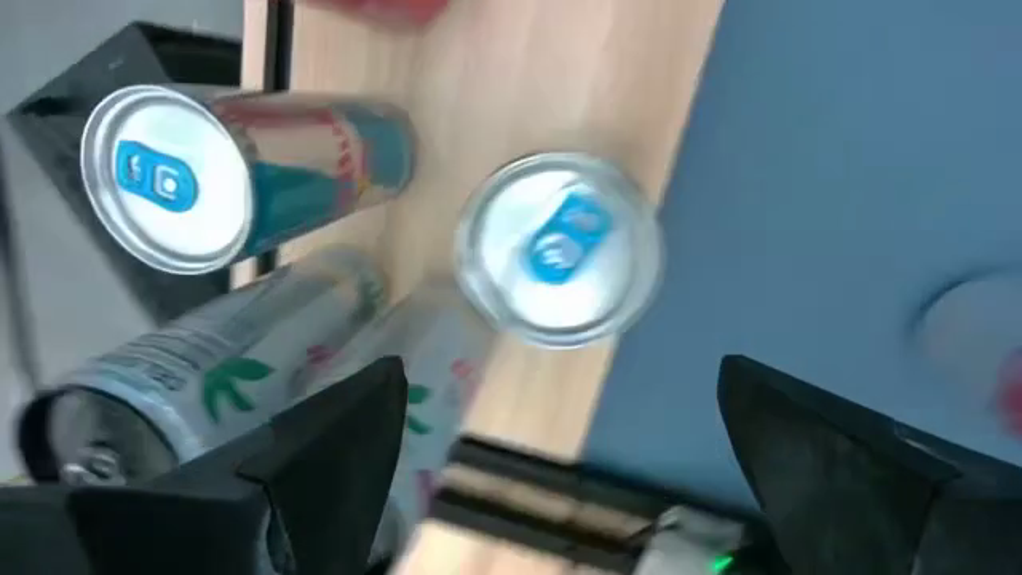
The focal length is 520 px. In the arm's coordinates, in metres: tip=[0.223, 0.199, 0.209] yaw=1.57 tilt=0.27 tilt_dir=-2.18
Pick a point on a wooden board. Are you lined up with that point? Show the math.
Wooden board: at (530, 74)
Where the gripper would land: (610, 260)
Offset right in the image ≈ -0.036 m
Offset up in the image ≈ 0.093 m
Image right, in the arm's axes = (cos(yaw), sin(yaw)) = (cos(1.57), sin(1.57)) = (0.001, 1.000)
Image up, in the arm's axes = (-sin(yaw), cos(yaw)) = (-1.000, 0.001)
Move = offset right × image right + offset up × image up = -0.036 × (0.001, 1.000) + 0.093 × (-1.000, 0.001) = (-0.093, -0.036) m
Target = tip + move = (0.223, 0.199) + (-0.093, -0.036) = (0.130, 0.163) m
Length of the move = √((-0.093)² + (-0.036)²) = 0.100 m
Lined up (within 0.02 m)? 0.100 ≥ 0.02, so no
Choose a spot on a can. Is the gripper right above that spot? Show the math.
Can: at (221, 170)
Where the gripper would land: (610, 260)
Offset right in the image ≈ -0.091 m
Offset up in the image ≈ 0.046 m
Image right, in the arm's axes = (cos(yaw), sin(yaw)) = (cos(1.57), sin(1.57)) = (0.001, 1.000)
Image up, in the arm's axes = (-sin(yaw), cos(yaw)) = (-1.000, 0.001)
Move = offset right × image right + offset up × image up = -0.091 × (0.001, 1.000) + 0.046 × (-1.000, 0.001) = (-0.046, -0.091) m
Target = tip + move = (0.223, 0.199) + (-0.046, -0.091) = (0.177, 0.108) m
Length of the move = √((-0.046)² + (-0.091)²) = 0.102 m
Lined up (within 0.02 m)? 0.102 ≥ 0.02, so no
